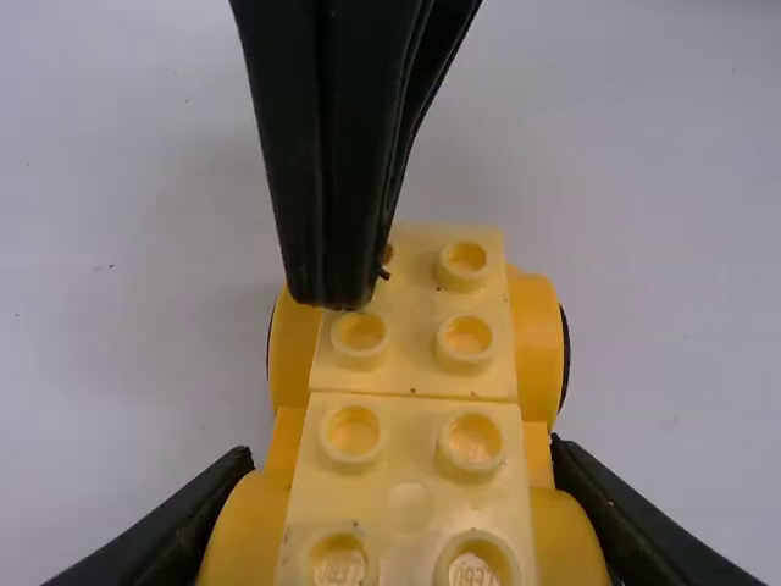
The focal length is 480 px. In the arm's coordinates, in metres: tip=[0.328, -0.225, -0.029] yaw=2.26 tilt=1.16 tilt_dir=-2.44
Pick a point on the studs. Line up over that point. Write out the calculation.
Studs: pixel (464, 341)
Spot straight below the gripper: (403, 470)
Offset right in the image: about 0.012 m
Offset up in the image: about 0.010 m
Image right, in the arm's axes = (cos(yaw), sin(yaw)) = (cos(2.26), sin(2.26)) = (-0.636, 0.772)
Image up, in the arm's axes = (-sin(yaw), cos(yaw)) = (-0.772, -0.636)
Move = offset right * image right + offset up * image up = 0.012 * (-0.636, 0.772) + 0.010 * (-0.772, -0.636) = (-0.015, 0.003) m
Goal = tip + move = (0.328, -0.225) + (-0.015, 0.003) = (0.313, -0.222) m
Length of the move = sqrt((-0.015)^2 + 0.003^2) = 0.015 m
Already lined up (within 0.02 m)? 0.015 < 0.02, so yes
